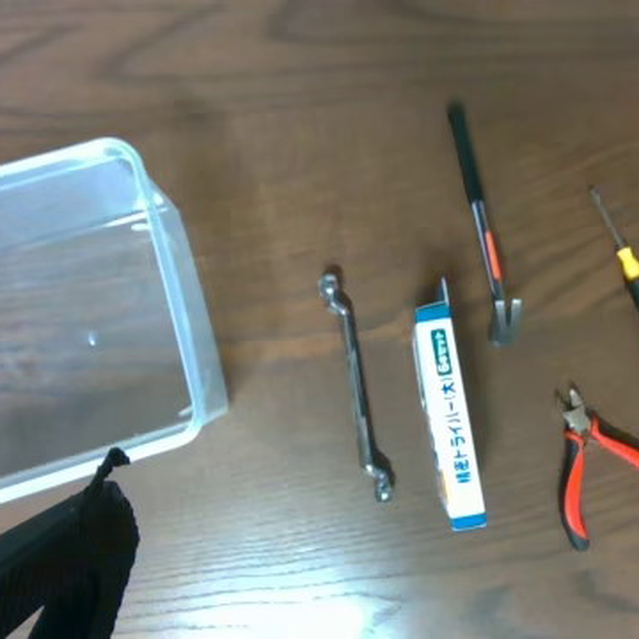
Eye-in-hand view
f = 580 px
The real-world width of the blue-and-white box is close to 0.025 metres.
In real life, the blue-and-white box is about 0.133 metres long.
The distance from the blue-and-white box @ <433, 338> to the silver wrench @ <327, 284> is 0.111 metres.
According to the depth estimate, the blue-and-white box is 0.345 metres from the camera.
